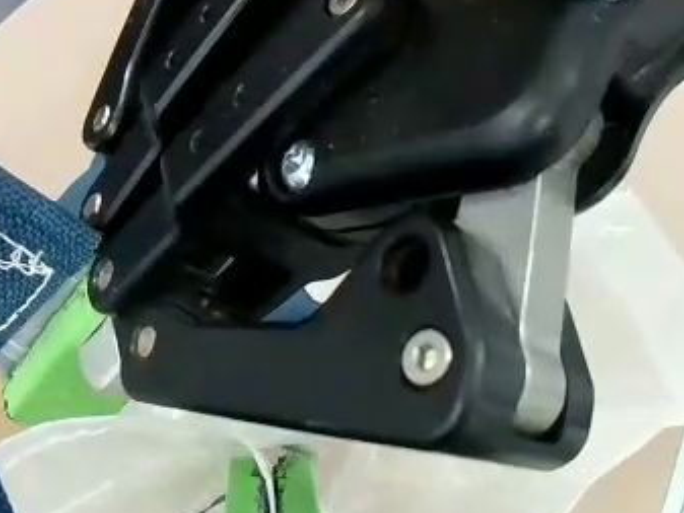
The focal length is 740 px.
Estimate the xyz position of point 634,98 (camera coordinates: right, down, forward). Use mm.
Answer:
(32, -18, 76)

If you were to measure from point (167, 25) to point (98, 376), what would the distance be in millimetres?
62

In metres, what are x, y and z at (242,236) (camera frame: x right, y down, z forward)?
(-0.014, -0.003, 0.100)

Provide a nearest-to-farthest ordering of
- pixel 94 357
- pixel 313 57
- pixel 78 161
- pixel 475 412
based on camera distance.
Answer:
pixel 475 412, pixel 313 57, pixel 94 357, pixel 78 161

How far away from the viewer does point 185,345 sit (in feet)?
0.30

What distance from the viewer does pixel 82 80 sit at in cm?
47.7

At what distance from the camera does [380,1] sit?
8.2cm

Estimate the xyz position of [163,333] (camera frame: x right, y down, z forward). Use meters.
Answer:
(-0.024, 0.010, 0.097)

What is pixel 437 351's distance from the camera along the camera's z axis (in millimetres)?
68

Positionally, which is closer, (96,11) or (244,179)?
(244,179)

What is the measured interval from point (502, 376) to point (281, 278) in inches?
1.77

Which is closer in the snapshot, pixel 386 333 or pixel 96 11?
pixel 386 333

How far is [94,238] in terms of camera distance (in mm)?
114

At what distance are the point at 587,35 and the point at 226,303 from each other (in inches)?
2.44

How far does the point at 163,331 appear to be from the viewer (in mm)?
97

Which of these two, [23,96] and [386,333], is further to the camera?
[23,96]

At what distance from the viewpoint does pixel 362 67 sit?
0.09 m

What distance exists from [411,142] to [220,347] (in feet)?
0.11

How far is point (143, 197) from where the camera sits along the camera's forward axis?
0.12 m

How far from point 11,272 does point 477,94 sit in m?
0.08

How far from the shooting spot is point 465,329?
0.07 m

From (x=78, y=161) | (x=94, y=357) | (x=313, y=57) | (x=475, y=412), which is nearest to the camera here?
(x=475, y=412)
